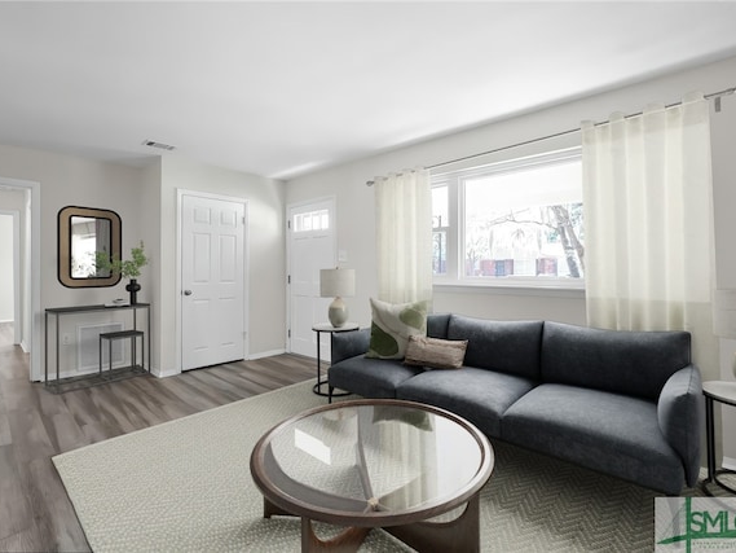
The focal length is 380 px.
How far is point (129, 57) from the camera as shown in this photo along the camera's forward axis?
2264 mm

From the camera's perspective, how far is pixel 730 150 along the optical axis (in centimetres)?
218

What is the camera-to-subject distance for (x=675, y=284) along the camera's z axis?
7.50ft

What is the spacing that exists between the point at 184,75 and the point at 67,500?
2525 mm

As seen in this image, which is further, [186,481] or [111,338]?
[111,338]

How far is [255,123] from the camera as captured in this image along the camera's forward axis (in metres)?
3.28

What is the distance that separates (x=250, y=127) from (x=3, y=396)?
3.38 m

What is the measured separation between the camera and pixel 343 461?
1656 millimetres

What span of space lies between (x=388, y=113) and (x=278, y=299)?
121 inches

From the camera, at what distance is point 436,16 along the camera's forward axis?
6.18 ft

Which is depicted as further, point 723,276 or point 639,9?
point 723,276

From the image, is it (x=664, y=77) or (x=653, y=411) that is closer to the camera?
(x=653, y=411)

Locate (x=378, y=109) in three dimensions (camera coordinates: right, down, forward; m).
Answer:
(0.08, -1.32, 2.99)

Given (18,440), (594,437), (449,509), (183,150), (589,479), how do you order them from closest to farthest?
(449,509) → (594,437) → (589,479) → (18,440) → (183,150)

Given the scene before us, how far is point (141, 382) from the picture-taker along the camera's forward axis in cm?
398

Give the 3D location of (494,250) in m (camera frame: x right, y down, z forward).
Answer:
(1.12, -0.23, 3.32)

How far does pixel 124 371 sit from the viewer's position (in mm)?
4400

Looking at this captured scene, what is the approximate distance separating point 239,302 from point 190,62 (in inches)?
120

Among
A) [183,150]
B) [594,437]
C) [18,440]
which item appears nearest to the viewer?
[594,437]

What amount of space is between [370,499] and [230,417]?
2014mm

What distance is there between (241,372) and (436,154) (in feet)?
10.4

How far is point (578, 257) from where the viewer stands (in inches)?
113

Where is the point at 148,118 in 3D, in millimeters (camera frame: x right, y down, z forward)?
(-1831, -1316, 3169)
